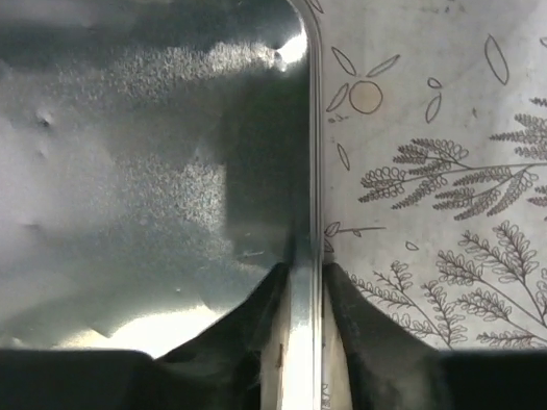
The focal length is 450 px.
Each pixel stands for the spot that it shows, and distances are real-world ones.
distance from the point at 535,378 to the point at 253,246 is roughly 12.6 cm
From where the picture was taken, the point at 515,82 is about 11.4 cm away.
Looking through the camera, the point at 253,246 is about 15.4 cm away.
The distance from the point at 231,268 to the point at 515,82 is 10.6 cm.
Depth-wise, of the point at 231,268 and the point at 493,196, the nearer is the point at 493,196.
From the look of it, the point at 487,300 is 13.9 cm from the camera.
Between the point at 475,116 and the point at 535,378, the one closer to the camera is the point at 535,378.
